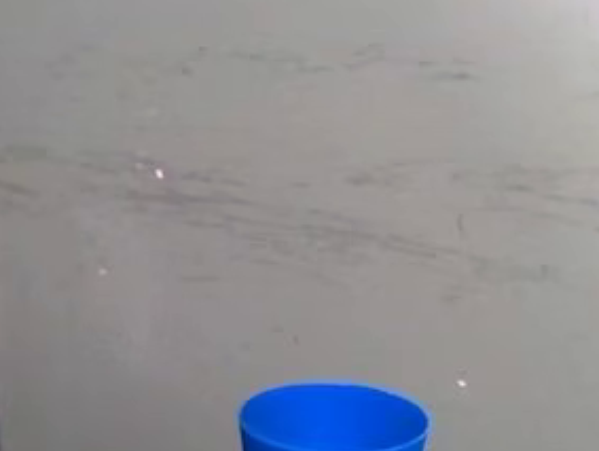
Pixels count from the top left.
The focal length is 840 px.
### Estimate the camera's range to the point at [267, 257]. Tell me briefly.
Its depth is about 77.6 cm.

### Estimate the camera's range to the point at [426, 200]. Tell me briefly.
Its depth is about 68.5 cm.

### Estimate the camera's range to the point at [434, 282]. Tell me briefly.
Its depth is about 69.1 cm.

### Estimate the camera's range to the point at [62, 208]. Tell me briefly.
Its depth is about 91.7 cm.

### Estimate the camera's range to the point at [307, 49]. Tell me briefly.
Its depth is about 72.1 cm.

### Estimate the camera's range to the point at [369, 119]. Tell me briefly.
Its depth is about 70.0 cm.

